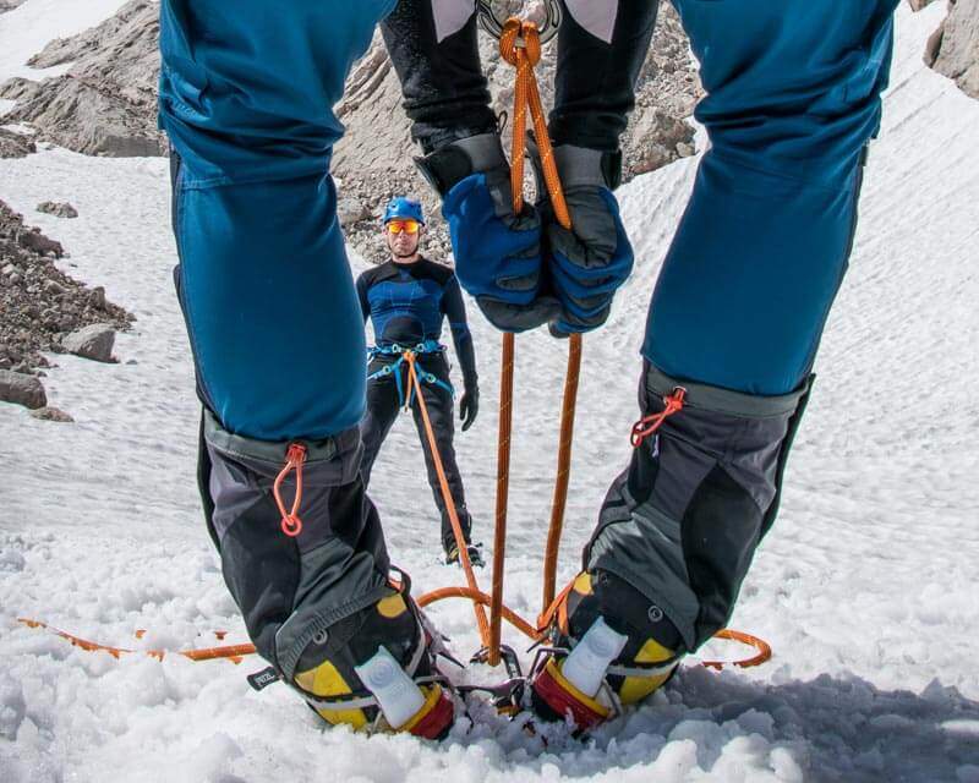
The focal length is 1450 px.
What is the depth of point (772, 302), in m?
1.519
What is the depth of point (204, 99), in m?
1.411
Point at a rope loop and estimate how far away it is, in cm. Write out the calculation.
Location: (290, 465)
Endpoints: (289, 536), (293, 443)
Span in pixels = sqrt((293 - 289)^2 + (536 - 443)^2) = 93 px
True span ≈ 9.7 cm
Distance from the camera = focal length * true span / span in pixels = 1450 * 9.7 / 93 = 151.2 cm
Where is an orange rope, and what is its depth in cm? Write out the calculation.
Location: (427, 598)
Endpoints: (23, 623), (764, 641)
Span in pixels = sqrt((764 - 23)^2 + (641 - 623)^2) = 741 px
True span ≈ 92.5 cm
Distance from the camera = focal length * true span / span in pixels = 1450 * 92.5 / 741 = 181.0 cm
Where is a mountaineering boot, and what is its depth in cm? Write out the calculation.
Location: (667, 542)
Endpoints: (572, 718), (748, 395)
Span in pixels = sqrt((748 - 572)^2 + (718 - 395)^2) = 368 px
True span ≈ 40.1 cm
Distance from the camera = focal length * true span / span in pixels = 1450 * 40.1 / 368 = 158.0 cm
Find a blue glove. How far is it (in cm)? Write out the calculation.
Location: (490, 234)
Endpoints: (455, 143), (526, 327)
Span in pixels = sqrt((526 - 455)^2 + (327 - 143)^2) = 197 px
True span ≈ 21.6 cm
Distance from the camera = focal length * true span / span in pixels = 1450 * 21.6 / 197 = 159.0 cm
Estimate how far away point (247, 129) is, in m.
1.419
